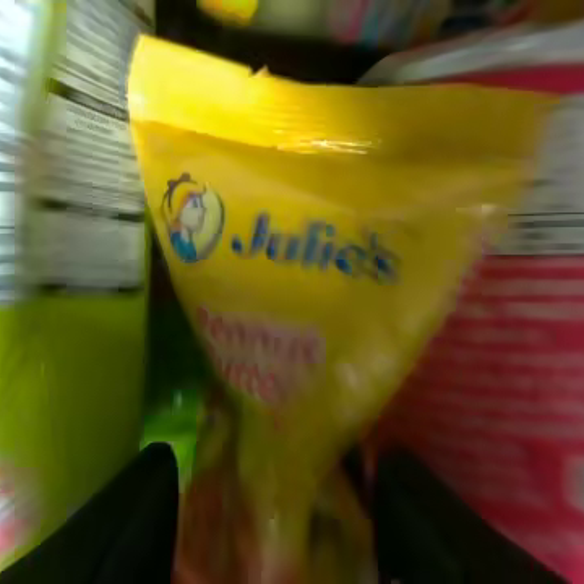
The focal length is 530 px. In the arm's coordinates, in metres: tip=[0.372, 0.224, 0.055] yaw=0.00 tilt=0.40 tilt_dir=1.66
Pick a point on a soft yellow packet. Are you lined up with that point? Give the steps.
Soft yellow packet: at (299, 278)
Where the gripper would land: (268, 483)
Gap right in the image ≈ 0.005 m
Gap up in the image ≈ 0.037 m
Image right, in the arm's axes = (cos(yaw), sin(yaw)) = (cos(0.00), sin(0.00)) = (1.000, 0.000)
Image up, in the arm's axes = (-sin(yaw), cos(yaw)) = (0.000, 1.000)
Move = gap right * image right + gap up * image up = 0.005 * (1.000, 0.000) + 0.037 * (0.000, 1.000) = (0.005, 0.037) m
New position = tip + move = (0.372, 0.224) + (0.005, 0.037) = (0.377, 0.261) m
Length of the move = sqrt(0.005^2 + 0.037^2) = 0.037 m
Lined up (within 0.02 m)? 0.037 >= 0.02, so no
